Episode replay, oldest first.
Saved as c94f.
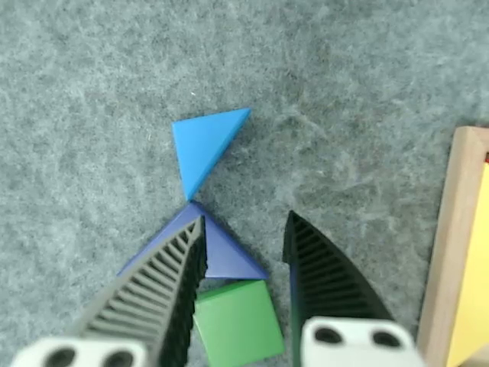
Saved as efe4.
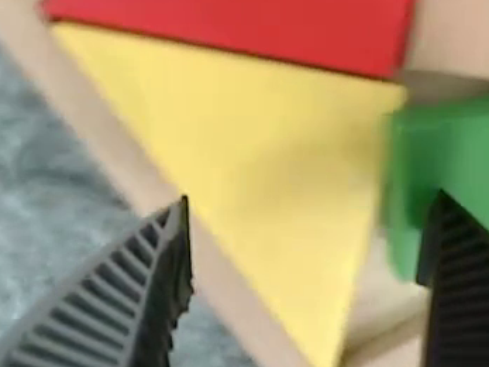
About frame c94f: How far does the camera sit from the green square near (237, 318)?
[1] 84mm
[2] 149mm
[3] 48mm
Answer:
2
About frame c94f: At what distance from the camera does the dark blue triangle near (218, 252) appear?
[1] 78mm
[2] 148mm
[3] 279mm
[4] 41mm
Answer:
2
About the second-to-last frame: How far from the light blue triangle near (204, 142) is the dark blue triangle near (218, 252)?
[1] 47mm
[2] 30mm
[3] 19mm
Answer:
1
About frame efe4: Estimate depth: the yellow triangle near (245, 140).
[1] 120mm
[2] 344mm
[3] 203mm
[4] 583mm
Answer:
1
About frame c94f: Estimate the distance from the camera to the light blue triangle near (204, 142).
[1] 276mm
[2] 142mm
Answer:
2
